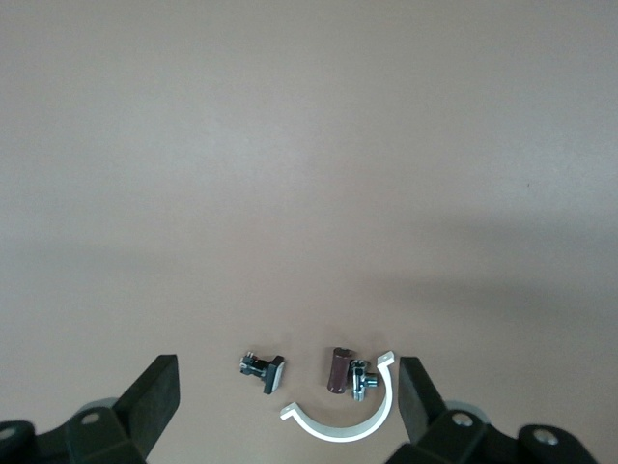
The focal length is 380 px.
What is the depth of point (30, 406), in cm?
64.6
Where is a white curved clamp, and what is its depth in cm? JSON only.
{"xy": [331, 434], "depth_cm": 57.7}
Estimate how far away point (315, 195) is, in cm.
54.3
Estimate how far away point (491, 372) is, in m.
0.550
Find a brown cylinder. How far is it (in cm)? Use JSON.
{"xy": [342, 355], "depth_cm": 54.9}
